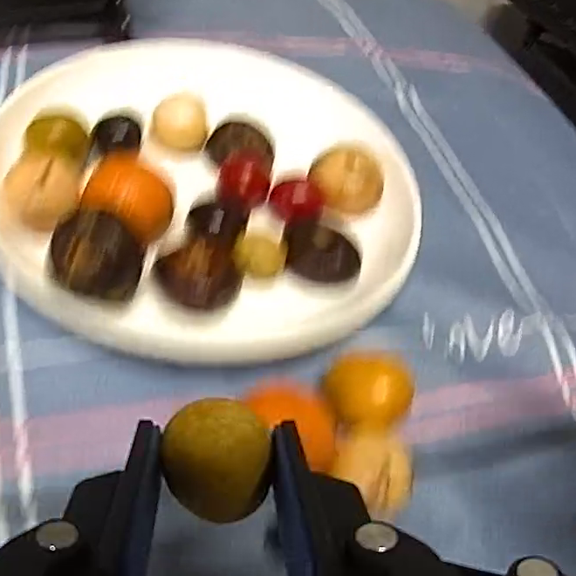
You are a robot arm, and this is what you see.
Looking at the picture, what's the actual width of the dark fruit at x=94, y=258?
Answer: Just about 43 millimeters.
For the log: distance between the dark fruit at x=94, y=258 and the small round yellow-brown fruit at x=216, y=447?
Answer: I'd say 134 millimeters.
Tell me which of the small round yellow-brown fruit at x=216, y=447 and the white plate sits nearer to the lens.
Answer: Pretty sure it's the small round yellow-brown fruit.
